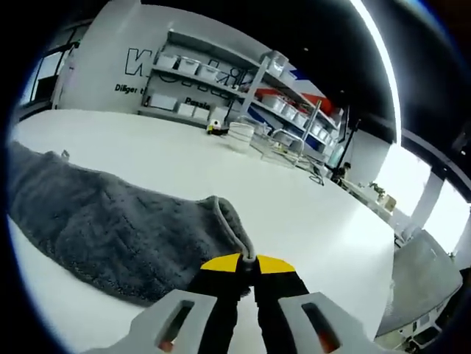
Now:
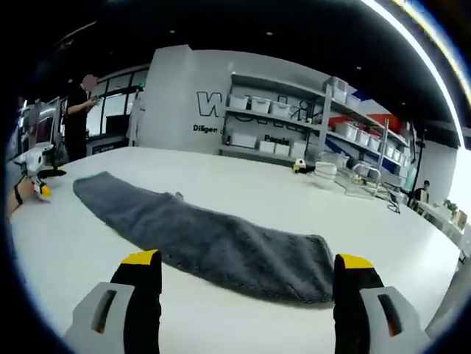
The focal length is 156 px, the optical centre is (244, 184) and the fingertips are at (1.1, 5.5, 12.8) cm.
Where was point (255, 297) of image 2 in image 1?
[115, 296]
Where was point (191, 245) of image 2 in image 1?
[51, 218]
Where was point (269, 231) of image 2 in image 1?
[147, 194]
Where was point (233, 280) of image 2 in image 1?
[85, 271]
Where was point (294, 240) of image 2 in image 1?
[181, 206]
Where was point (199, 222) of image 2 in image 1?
[70, 185]
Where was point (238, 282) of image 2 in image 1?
[91, 273]
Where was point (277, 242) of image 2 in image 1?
[155, 209]
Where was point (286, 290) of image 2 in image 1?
[152, 287]
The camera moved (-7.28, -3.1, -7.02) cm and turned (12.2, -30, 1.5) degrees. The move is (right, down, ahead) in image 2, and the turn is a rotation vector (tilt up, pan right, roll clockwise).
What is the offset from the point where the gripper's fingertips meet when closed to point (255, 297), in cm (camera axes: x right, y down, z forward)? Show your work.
Match in image 1: (115, 296)
Lens distortion: too large to triangulate
Depth by eye ≈ 16.4 cm
Right of the camera ≈ 1.5 cm
Down from the camera ≈ 14.8 cm
Offset = (right, down, depth) - fingertips = (1.5, 14.8, 16.4) - (1.1, 5.5, 12.8) = (0.4, 9.3, 3.6) cm
Between the fingers? no
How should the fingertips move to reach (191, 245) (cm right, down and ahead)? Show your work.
Match in image 1: (51, 218)
Lens distortion: too large to triangulate
Depth by eye ≈ 21.9 cm
Right of the camera ≈ -8.2 cm
Down from the camera ≈ 9.6 cm
Offset = (right, down, depth) - fingertips = (-8.2, 9.6, 21.9) - (1.1, 5.5, 12.8) = (-9.3, 4.1, 9.1) cm
Between the fingers? no
